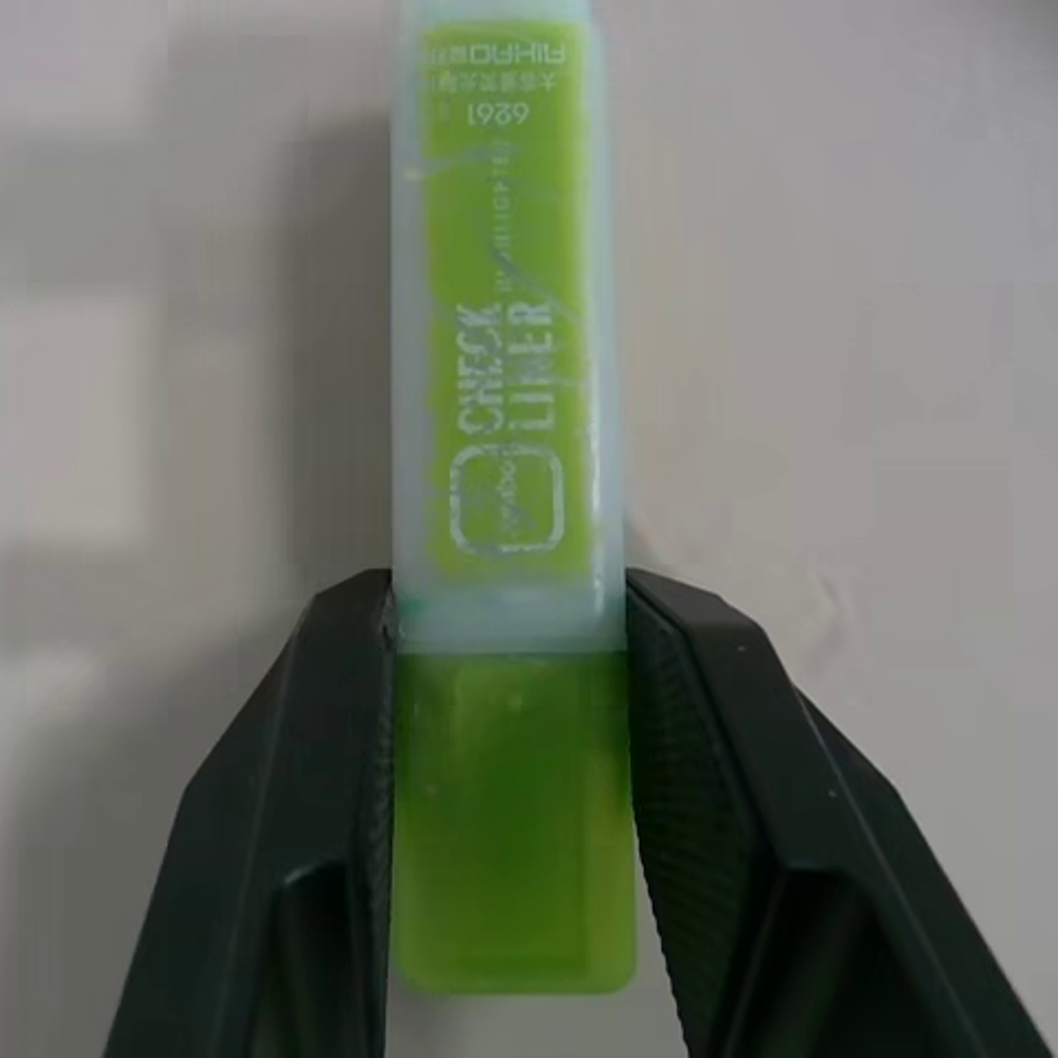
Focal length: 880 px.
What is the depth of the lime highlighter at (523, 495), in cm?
9.1
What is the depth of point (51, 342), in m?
0.118
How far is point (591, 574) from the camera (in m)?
0.090
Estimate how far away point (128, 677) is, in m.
0.108
